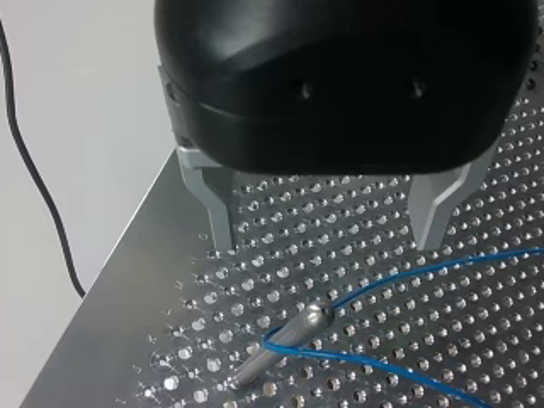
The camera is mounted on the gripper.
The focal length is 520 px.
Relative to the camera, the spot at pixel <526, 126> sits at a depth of 0.514 meters.
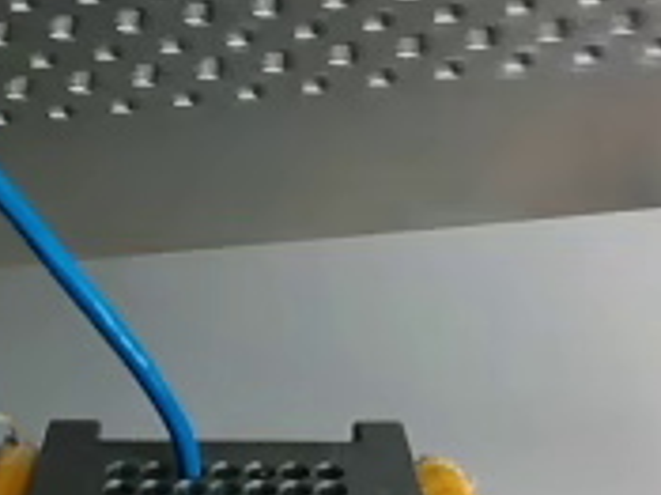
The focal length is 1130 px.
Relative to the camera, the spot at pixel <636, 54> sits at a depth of 0.351 meters.
